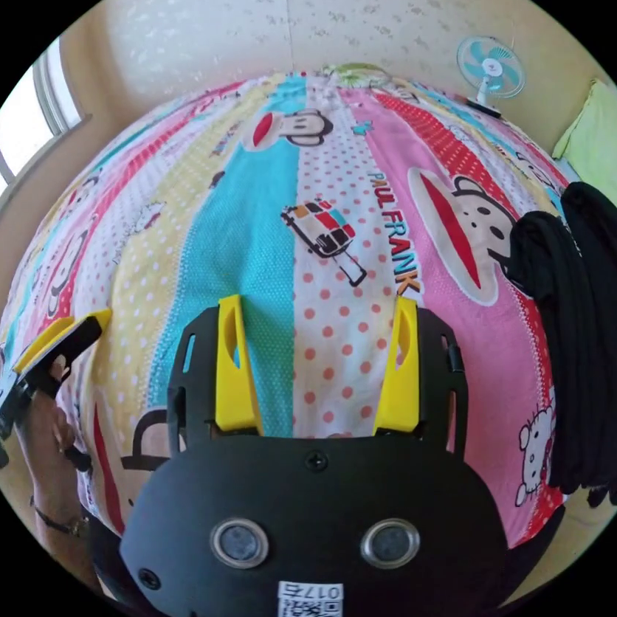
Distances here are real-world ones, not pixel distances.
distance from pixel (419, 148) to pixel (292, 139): 21.2 centimetres
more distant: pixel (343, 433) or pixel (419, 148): Pixel (419, 148)
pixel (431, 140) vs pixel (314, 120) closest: Pixel (431, 140)
